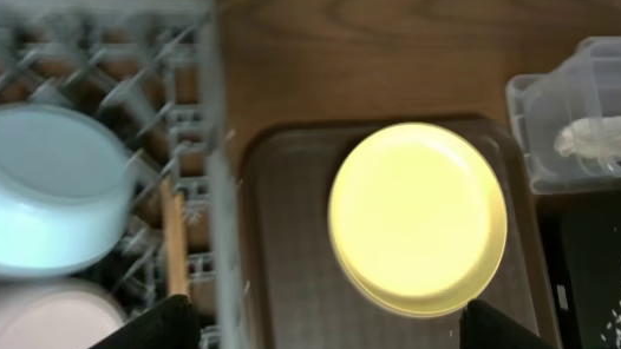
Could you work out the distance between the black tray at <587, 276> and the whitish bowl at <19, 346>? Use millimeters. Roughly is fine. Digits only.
507
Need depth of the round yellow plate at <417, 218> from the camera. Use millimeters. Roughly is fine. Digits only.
384
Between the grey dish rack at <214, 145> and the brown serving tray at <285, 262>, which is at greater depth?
brown serving tray
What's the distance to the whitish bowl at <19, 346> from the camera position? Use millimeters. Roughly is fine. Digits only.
216
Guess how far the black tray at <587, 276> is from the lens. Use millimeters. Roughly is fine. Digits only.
407
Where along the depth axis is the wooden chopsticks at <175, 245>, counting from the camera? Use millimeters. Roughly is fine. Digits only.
328
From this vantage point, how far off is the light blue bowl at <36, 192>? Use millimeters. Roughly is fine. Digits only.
231
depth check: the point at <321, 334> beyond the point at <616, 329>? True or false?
False.
